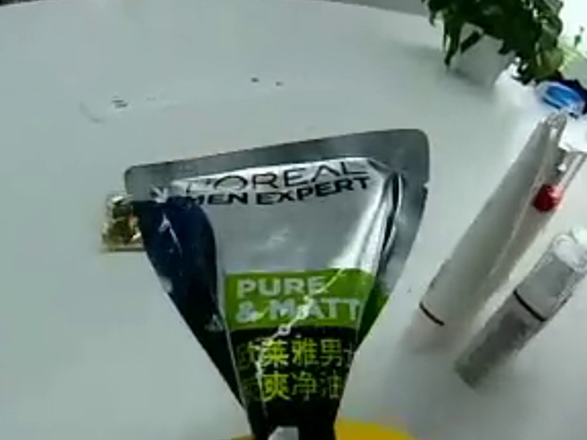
point 236,160 distance from lens (cm) = 14
depth reading for the small gold packet at 117,224 (cm) = 32
the potted plant at 500,13 vs point 553,174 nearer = point 553,174
point 260,287 depth (cm) = 11
spatial distance the small gold packet at 117,224 to the potted plant at 500,13 (cm) = 87
point 72,277 to point 569,363 dist (cm) = 41
